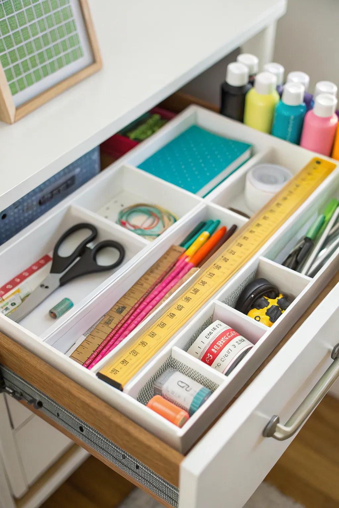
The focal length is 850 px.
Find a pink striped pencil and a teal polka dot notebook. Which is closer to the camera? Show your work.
Pink striped pencil: pixel (141, 315), depth: about 84.4 cm
Teal polka dot notebook: pixel (197, 160), depth: about 104.5 cm
Compare the depths: 84.4 < 104.5
Answer: pink striped pencil
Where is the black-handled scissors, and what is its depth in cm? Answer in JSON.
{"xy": [70, 267], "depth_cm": 91.6}
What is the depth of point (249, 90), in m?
1.052
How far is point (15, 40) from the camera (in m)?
0.906
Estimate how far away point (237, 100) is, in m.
1.062
